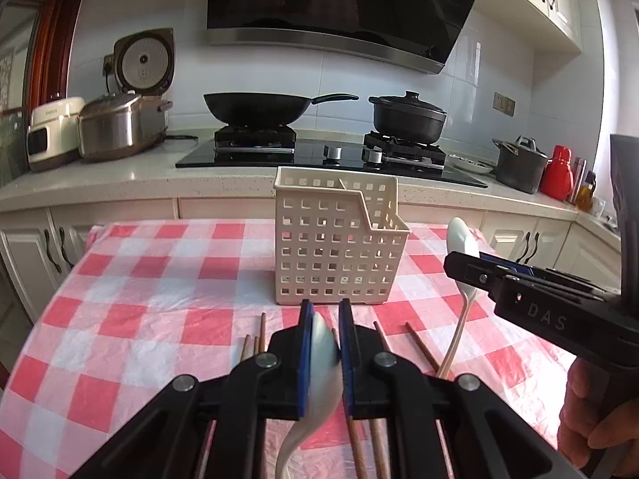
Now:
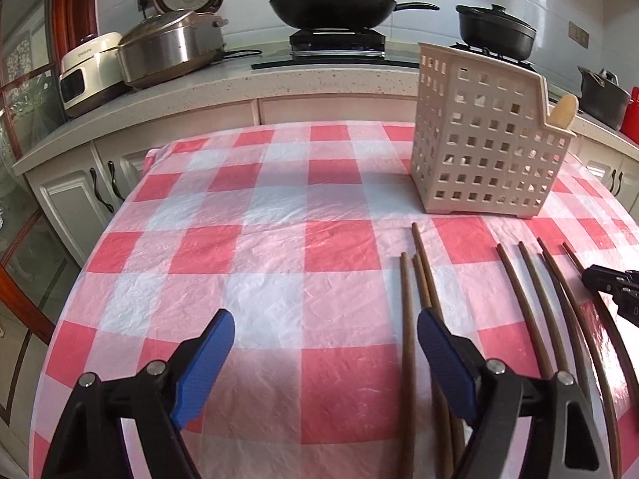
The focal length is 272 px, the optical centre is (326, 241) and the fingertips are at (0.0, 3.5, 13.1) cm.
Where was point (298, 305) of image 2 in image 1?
[172, 363]
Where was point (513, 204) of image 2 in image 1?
[356, 294]
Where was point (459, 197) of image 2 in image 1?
[303, 293]
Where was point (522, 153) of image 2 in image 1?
[353, 255]
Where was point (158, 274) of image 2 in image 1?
[91, 333]
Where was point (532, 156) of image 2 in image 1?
[365, 256]
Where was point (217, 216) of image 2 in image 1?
[132, 297]
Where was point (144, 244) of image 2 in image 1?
[83, 310]
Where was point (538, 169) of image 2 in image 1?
[374, 265]
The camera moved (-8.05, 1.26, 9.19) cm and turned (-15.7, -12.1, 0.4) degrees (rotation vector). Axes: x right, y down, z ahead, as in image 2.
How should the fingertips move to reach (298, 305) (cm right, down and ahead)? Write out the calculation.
Match in image 1: (172, 363)
Lens distortion: too large to triangulate
Depth ≈ 17.3 cm
Right of the camera = (x − centre x) × depth ÷ focal length = (298 − 326) × 17.3 ÷ 272 = -1.8 cm
Down from the camera = (y − centre y) × depth ÷ focal length = (305 − 241) × 17.3 ÷ 272 = 4.1 cm
Offset = (right, down, depth) − fingertips = (-1.8, 4.1, 17.3) − (0.0, 3.5, 13.1) = (-1.8, 0.6, 4.2) cm
Between the fingers? no
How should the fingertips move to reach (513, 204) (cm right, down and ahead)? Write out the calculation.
Match in image 1: (356, 294)
Lens distortion: too large to triangulate
Depth ≈ 22.0 cm
Right of the camera ≈ 18.5 cm
Down from the camera ≈ -3.7 cm
Offset = (right, down, depth) − fingertips = (18.5, -3.7, 22.0) − (0.0, 3.5, 13.1) = (18.5, -7.2, 8.9) cm
Between the fingers? no
